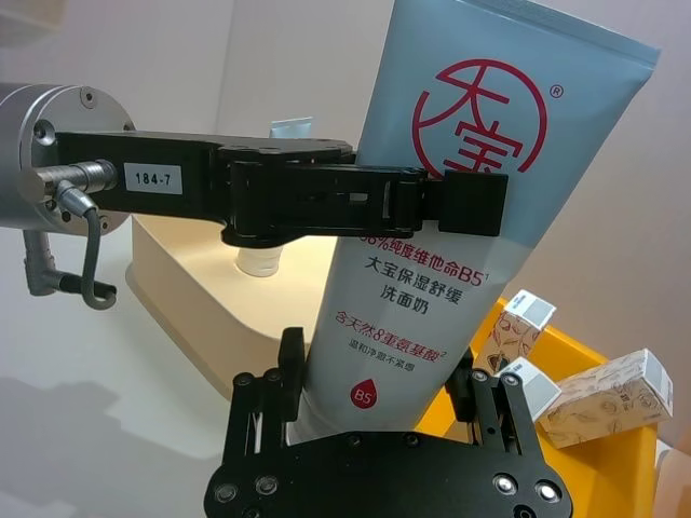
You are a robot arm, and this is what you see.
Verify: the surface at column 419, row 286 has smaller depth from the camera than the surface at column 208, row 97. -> Yes
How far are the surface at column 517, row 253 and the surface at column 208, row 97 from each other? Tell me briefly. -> Approximately 75.6 cm.
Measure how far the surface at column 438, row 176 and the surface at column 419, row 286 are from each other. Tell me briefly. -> Best guess: 3.4 cm.
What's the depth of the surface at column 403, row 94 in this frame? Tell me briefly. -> 11.3 cm or so.
